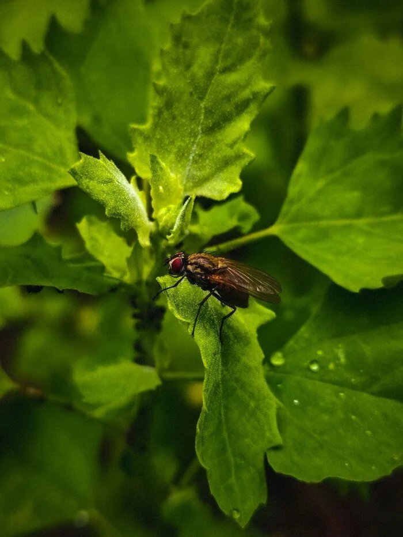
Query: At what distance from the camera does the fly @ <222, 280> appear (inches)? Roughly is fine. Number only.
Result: 2
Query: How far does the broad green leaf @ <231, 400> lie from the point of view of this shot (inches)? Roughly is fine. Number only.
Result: 2
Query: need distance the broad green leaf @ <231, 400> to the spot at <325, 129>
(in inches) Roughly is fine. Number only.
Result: 1
